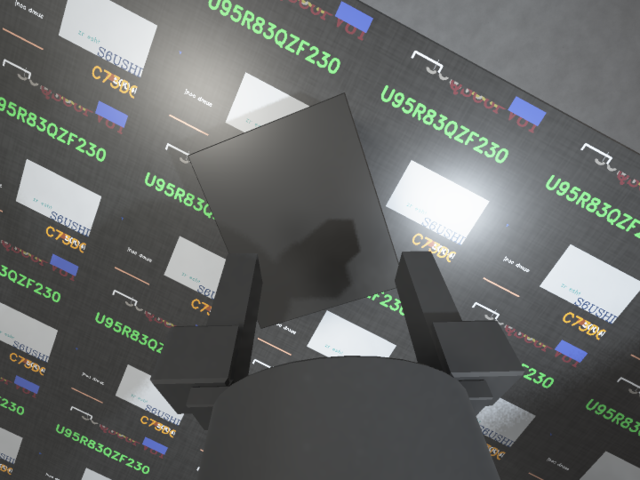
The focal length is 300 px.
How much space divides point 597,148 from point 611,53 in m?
1.212

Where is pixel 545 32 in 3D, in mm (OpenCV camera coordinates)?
(755, -695, 999)

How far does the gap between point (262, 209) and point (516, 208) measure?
205 mm

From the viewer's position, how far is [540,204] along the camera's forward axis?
243mm

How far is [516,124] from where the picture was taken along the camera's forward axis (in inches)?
9.13

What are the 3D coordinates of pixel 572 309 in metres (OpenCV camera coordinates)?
(0.219, 0.061, 0.259)

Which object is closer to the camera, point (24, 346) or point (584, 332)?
point (584, 332)

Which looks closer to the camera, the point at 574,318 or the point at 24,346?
the point at 574,318

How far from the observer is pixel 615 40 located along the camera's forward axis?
990 millimetres

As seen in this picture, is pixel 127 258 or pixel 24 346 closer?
pixel 127 258

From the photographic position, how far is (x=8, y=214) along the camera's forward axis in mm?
278

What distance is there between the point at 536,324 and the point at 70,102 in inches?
17.57

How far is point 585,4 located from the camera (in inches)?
38.37

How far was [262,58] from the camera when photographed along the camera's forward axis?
0.770 ft

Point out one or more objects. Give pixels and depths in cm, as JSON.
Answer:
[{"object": "box", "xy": [301, 211], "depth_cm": 19.8}]

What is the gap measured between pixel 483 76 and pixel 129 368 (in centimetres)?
41.5

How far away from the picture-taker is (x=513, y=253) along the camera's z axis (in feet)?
0.830

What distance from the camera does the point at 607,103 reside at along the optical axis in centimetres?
103.0
